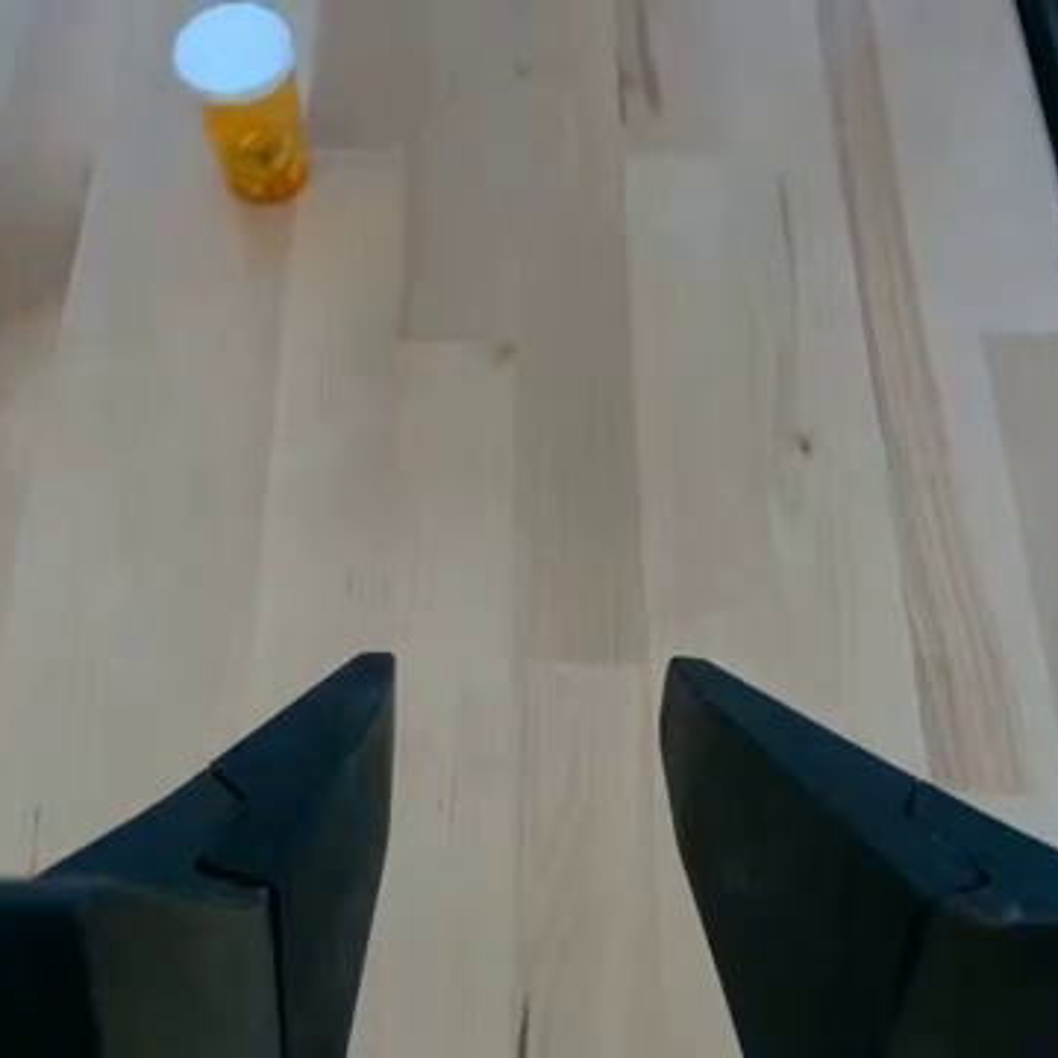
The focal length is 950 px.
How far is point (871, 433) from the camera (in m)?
0.368
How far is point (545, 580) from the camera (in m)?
0.349
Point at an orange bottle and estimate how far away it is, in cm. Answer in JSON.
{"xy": [233, 54], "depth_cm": 35.5}
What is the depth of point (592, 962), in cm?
30.4
